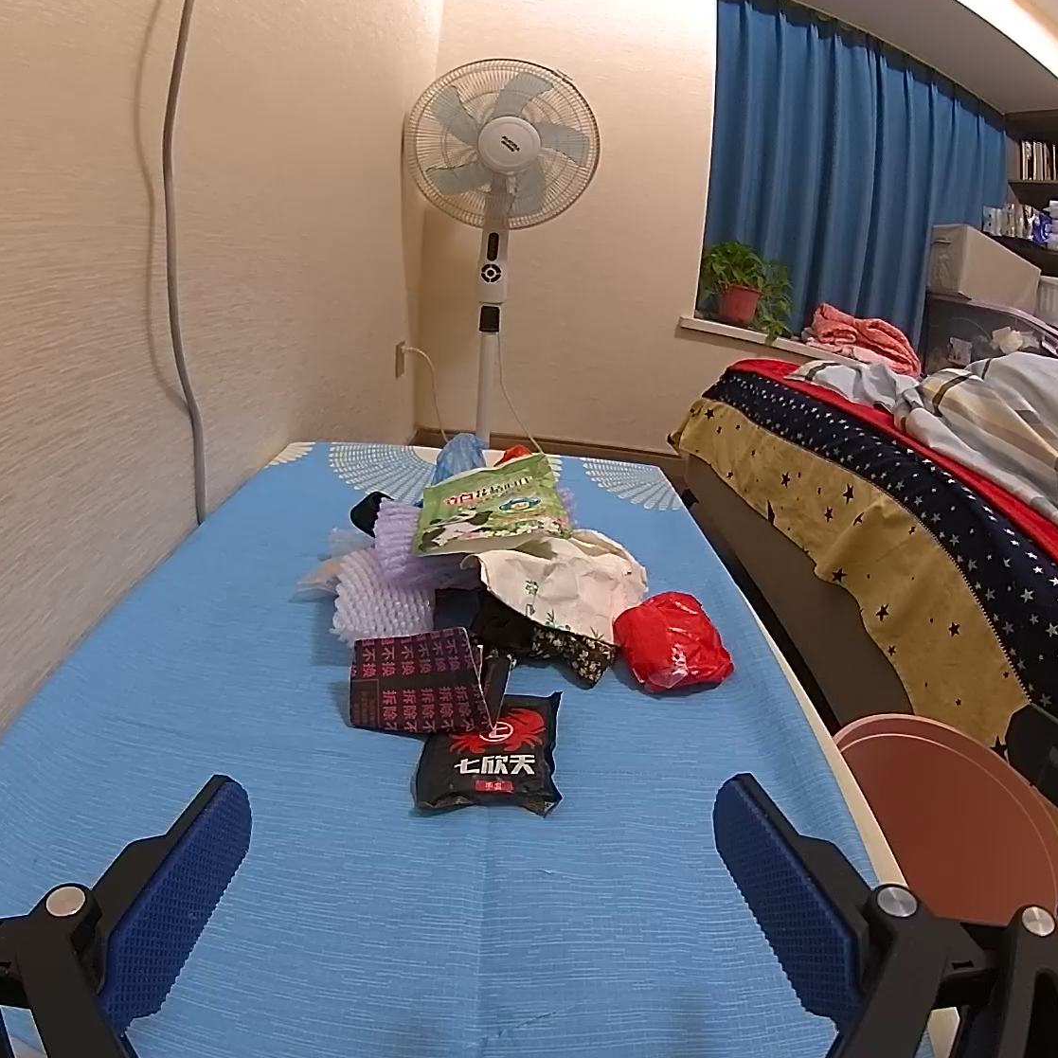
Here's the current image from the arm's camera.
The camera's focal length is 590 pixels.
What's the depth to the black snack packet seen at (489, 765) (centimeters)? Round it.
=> 26 centimeters
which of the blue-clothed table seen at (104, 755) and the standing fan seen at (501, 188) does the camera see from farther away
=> the standing fan
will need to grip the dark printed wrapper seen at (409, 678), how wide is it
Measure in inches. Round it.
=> 2 inches
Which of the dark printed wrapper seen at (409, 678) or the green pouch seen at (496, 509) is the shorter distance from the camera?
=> the dark printed wrapper
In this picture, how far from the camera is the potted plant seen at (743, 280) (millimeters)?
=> 1507 millimeters
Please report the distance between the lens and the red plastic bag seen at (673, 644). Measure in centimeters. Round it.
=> 34 centimeters
